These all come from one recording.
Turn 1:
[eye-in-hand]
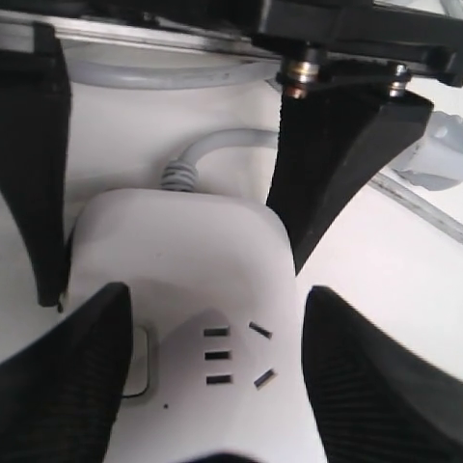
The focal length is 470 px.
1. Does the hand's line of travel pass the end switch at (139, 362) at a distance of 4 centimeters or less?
yes
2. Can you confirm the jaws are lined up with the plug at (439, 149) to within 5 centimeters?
no
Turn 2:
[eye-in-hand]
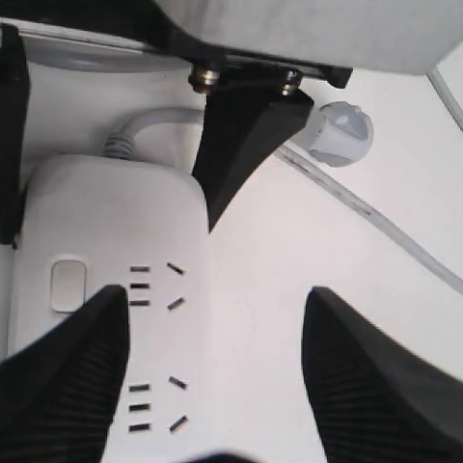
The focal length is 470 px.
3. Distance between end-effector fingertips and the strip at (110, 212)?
7.9 centimeters
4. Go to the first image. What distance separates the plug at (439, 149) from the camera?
20.1 centimeters
